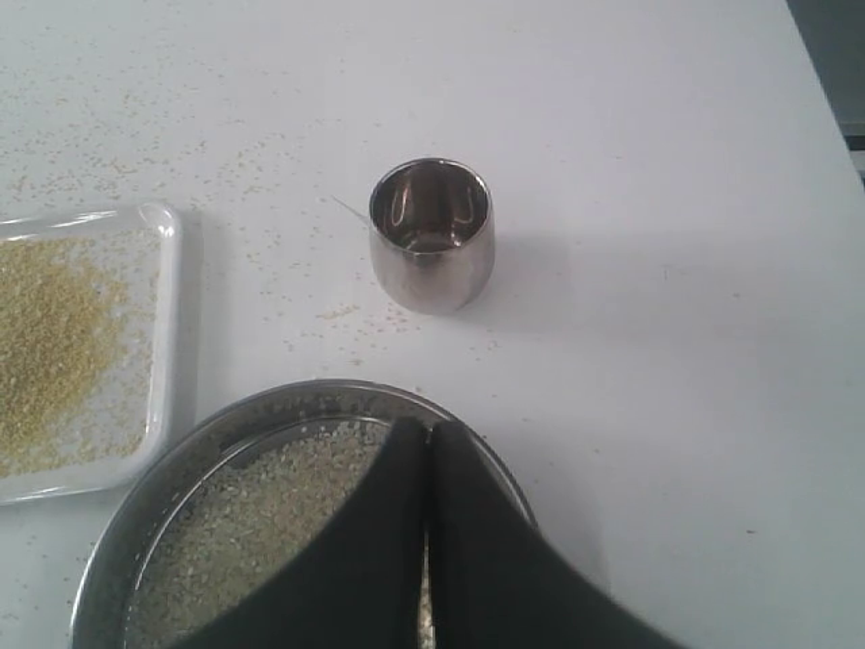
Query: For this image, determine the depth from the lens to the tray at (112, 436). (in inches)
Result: 15.2 in from the camera.
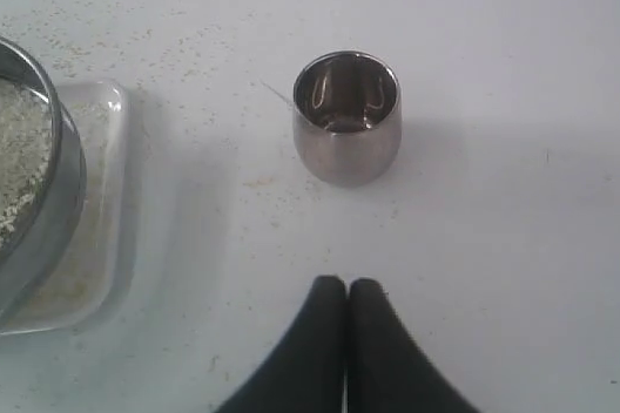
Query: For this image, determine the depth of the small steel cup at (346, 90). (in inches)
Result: 15.9 in from the camera.
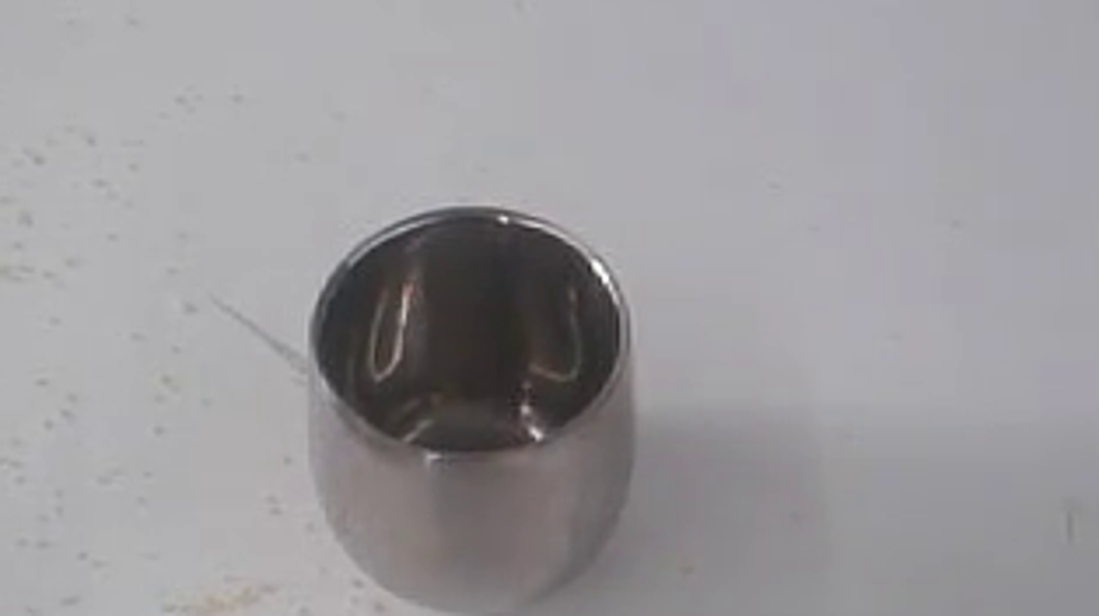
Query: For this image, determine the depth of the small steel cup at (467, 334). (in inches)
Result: 15.9 in from the camera.
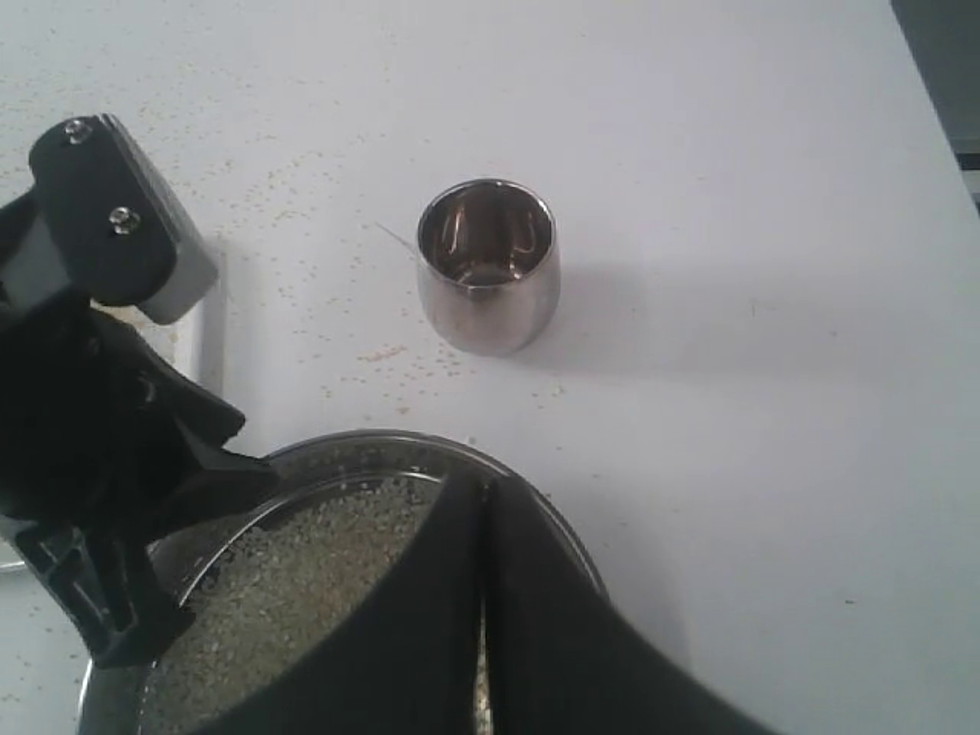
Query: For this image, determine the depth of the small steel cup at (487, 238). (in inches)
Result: 16.1 in from the camera.
